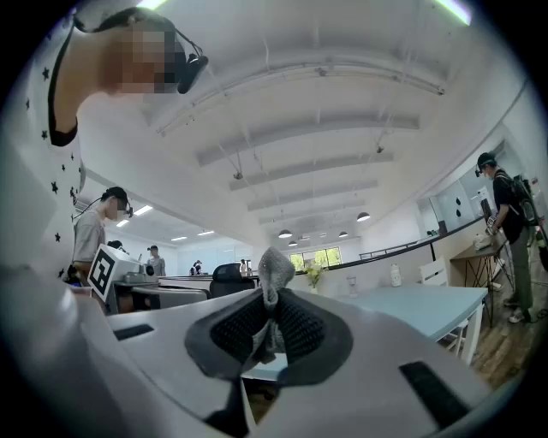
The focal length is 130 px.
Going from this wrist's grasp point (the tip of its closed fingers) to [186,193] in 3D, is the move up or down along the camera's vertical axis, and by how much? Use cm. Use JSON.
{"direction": "up", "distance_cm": 64.3}

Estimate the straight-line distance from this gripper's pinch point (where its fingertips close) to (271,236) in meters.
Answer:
6.76

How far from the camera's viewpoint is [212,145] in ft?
7.77

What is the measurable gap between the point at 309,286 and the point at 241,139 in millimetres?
2828

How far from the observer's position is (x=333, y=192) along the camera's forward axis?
4605 mm

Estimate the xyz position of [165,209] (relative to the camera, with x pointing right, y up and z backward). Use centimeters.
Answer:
(-196.7, 23.4, -193.1)

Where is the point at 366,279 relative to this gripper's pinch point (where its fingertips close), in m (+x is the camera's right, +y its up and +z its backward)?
(0.779, -0.429, -0.787)

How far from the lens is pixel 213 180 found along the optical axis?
3.27m

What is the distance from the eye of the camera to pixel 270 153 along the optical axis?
2.94 metres

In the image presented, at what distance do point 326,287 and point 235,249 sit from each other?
4.68 m

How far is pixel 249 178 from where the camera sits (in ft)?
12.31

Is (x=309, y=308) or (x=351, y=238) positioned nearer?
(x=309, y=308)

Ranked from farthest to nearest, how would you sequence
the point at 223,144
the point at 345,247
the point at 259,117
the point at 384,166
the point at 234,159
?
the point at 345,247 > the point at 384,166 > the point at 234,159 > the point at 223,144 > the point at 259,117

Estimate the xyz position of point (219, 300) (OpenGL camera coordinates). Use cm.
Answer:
(-3.8, -5.5, -7.8)

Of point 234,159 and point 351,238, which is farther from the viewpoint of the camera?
point 351,238

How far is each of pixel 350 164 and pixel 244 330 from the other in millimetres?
4366

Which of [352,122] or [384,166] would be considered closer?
[352,122]

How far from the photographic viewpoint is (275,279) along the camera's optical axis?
98 mm

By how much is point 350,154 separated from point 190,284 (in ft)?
15.01

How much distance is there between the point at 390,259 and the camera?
88.1 centimetres

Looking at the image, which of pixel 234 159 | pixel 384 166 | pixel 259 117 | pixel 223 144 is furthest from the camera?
pixel 384 166

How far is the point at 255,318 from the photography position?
84 millimetres

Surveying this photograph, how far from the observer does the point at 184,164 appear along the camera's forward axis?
228.3 cm

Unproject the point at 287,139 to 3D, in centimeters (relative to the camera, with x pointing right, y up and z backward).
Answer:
(27.5, 171.1, -240.6)

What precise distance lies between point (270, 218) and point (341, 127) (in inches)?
178.99

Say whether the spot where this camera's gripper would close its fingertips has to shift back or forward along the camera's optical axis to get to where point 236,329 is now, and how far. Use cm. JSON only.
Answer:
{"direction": "back", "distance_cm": 4.1}

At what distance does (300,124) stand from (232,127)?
1.35m
